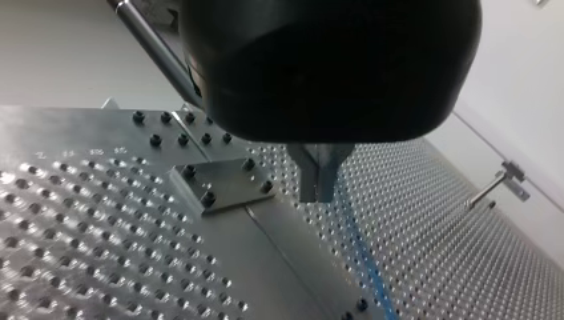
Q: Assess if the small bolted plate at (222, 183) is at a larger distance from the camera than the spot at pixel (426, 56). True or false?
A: True.
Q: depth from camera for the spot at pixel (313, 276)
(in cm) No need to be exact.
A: The depth is 35 cm.
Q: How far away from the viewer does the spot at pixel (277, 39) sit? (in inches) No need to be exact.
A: The spot at pixel (277, 39) sits about 3 in away.
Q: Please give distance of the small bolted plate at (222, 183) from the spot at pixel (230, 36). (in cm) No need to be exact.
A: I'd say 29 cm.
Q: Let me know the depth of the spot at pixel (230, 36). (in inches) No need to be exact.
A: 3 in.
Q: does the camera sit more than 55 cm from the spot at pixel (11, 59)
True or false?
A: True.
